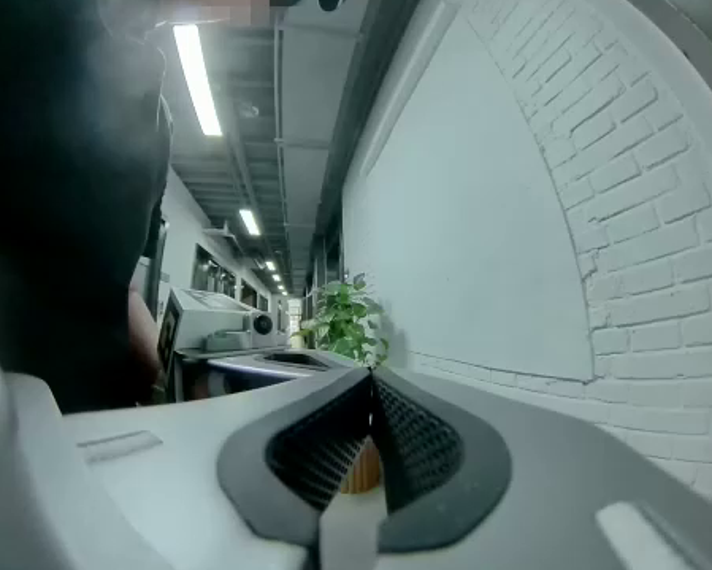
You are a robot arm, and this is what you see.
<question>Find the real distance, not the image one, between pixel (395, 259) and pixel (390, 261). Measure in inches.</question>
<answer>2.8</answer>
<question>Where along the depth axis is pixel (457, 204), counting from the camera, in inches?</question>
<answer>36.1</answer>
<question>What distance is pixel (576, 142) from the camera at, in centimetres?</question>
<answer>39.9</answer>
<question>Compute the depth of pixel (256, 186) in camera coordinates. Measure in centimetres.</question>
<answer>318.1</answer>
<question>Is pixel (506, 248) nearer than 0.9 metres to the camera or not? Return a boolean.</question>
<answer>true</answer>
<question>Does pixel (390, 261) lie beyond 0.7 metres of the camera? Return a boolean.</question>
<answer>true</answer>
